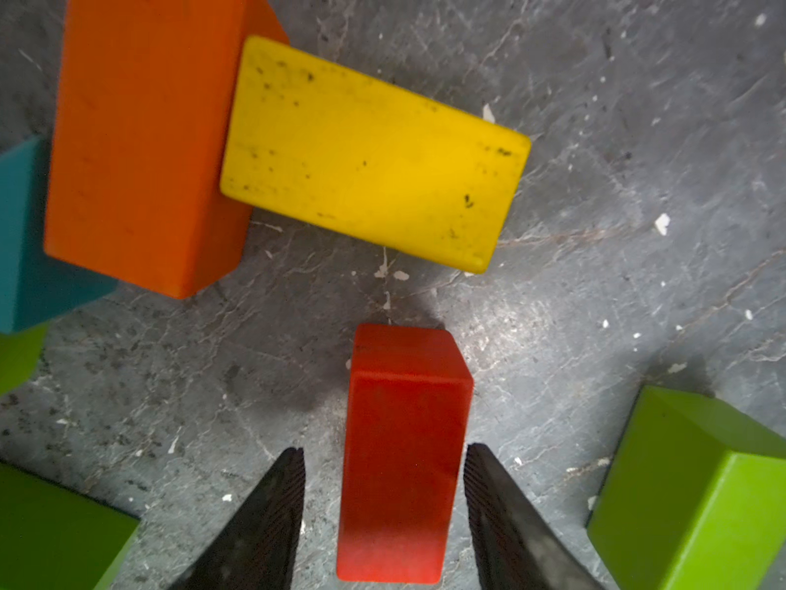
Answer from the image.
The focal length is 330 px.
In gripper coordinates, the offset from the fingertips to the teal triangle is 3.0 inches left, 2.3 inches up and 0.1 inches back.
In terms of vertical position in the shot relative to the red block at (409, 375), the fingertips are further down.
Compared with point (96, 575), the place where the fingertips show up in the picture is higher.
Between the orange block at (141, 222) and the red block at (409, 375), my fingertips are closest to the red block.
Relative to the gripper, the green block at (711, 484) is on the right.
